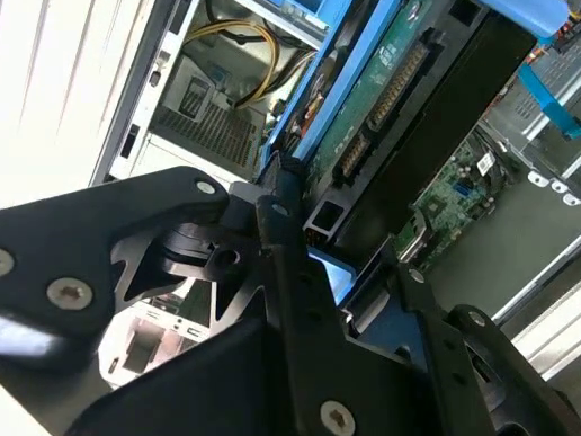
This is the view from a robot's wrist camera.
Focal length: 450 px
[INFO] far object the point at [143, 394] vs the point at [493, 352]: The point at [493, 352].
[INFO] distance camera to the point at [420, 337]: 94 mm.
[INFO] closest between the point at [128, 197] and the point at [404, 165]: The point at [128, 197].
[INFO] farthest of the point at [315, 27] and the point at [150, 222]: The point at [315, 27].
